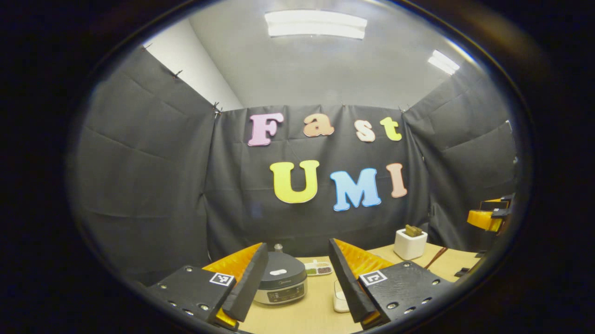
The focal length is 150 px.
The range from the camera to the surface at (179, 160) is 79.1cm.
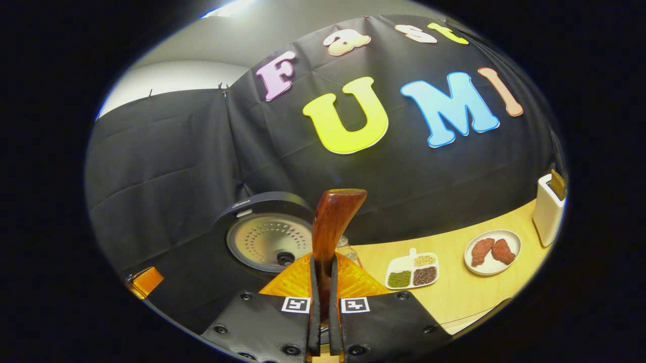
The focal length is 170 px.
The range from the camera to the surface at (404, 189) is 60.1cm.
